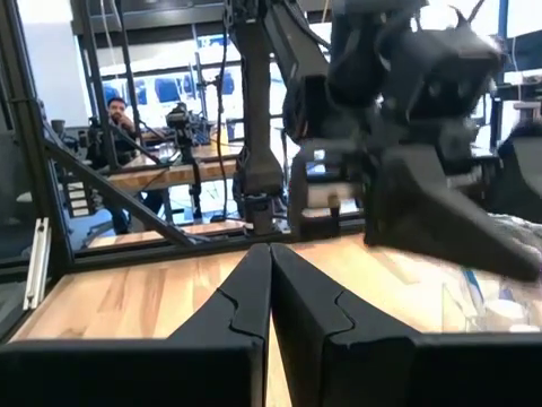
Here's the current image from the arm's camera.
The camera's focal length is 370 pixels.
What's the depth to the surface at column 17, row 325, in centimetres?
46.0 centimetres

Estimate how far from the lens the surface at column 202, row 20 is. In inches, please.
152.9 inches

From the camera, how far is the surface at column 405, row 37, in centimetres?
23.1 centimetres

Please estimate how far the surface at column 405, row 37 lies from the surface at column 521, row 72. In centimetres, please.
430.5 centimetres

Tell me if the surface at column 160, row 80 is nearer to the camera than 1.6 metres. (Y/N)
N

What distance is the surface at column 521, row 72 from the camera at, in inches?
144.8 inches

